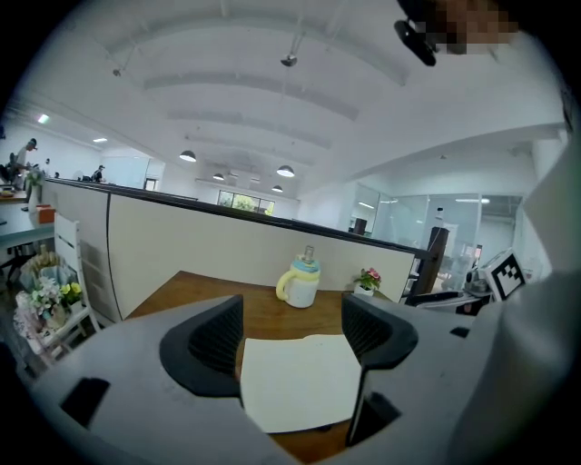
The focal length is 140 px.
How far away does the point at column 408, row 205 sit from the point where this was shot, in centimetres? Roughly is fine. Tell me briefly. 304 cm or so.
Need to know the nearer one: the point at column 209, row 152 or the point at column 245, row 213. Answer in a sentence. The point at column 245, row 213 is the nearer one.
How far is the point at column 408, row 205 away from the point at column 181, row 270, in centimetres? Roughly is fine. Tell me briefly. Approximately 446 cm.
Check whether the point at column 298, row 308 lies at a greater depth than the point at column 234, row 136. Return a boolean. False
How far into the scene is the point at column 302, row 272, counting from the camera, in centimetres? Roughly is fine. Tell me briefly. Close to 43 cm.
